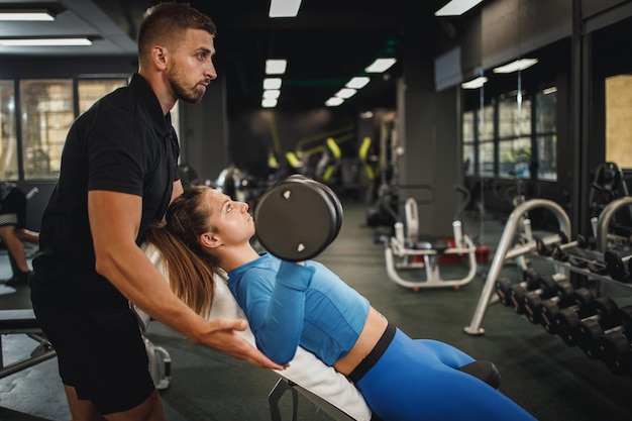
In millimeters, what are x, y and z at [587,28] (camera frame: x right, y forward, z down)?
(1637, 3617, -1098)

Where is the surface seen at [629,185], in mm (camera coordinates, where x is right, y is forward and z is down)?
(1794, 3428, -144)

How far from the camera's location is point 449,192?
678cm

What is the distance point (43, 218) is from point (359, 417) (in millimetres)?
812

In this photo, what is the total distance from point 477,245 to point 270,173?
879cm

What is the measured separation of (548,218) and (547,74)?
134 cm

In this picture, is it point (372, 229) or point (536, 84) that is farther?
point (372, 229)

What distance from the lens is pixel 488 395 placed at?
1236 millimetres

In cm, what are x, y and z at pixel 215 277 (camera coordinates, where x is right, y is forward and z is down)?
(-23, 136, 15)

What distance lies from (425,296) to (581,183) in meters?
1.46

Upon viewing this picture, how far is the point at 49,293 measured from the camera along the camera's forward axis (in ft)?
4.24

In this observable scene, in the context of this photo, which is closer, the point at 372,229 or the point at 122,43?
the point at 122,43

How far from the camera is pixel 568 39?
3.86 meters

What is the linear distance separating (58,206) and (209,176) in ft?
21.2

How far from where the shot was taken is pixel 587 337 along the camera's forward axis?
2.54 m

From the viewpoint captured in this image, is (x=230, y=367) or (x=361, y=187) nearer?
(x=230, y=367)

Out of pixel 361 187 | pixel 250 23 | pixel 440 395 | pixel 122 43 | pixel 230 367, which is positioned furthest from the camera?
pixel 361 187

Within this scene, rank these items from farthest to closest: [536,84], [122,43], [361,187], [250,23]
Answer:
[361,187] → [122,43] → [250,23] → [536,84]

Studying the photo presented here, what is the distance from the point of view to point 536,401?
101 inches

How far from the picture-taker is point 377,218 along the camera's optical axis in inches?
343

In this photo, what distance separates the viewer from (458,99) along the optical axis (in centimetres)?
634

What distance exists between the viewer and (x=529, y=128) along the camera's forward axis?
17.2 feet

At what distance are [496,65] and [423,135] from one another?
1793 mm
